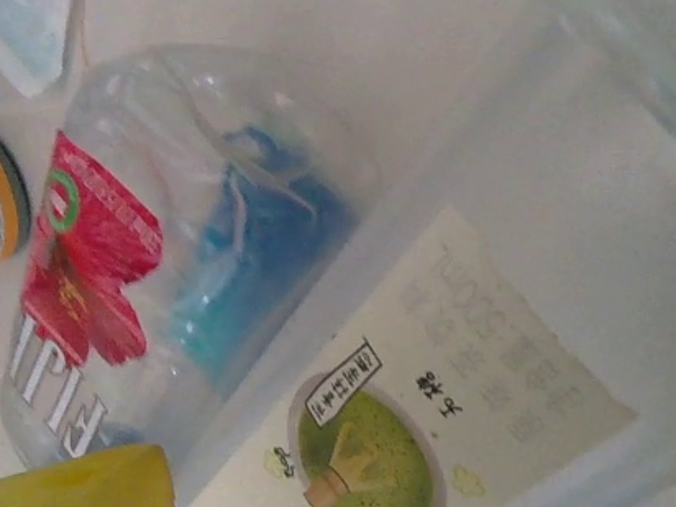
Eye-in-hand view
Distance the end effector must still advance to draw level with the red-flowered bottle at [84, 268]? Use centimeters. 4.2cm.
how much left or right till im lined up with the red-flowered bottle at [84, 268]
Use centimeters. 6.9cm to the left.
To have my jaws aim straight at the red-flowered bottle at [84, 268], which way in my camera view: up or down? Up.
